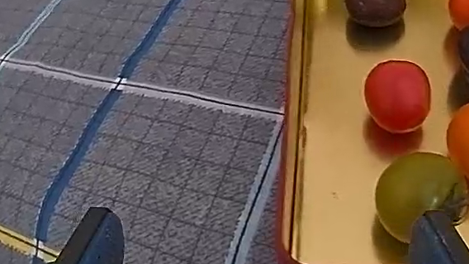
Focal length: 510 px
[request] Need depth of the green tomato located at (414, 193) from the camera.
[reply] Around 0.178 m.
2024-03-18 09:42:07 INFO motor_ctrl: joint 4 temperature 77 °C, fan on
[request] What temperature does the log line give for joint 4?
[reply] 77 °C
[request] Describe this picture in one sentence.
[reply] A shiny gold tray holding several round fruits or vegetables sits on a grey checked cloth, with the dark tips of a gripper at the bottom edge.
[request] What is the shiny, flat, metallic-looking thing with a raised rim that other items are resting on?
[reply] A tray
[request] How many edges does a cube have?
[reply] 12
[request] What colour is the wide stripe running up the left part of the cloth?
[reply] Blue
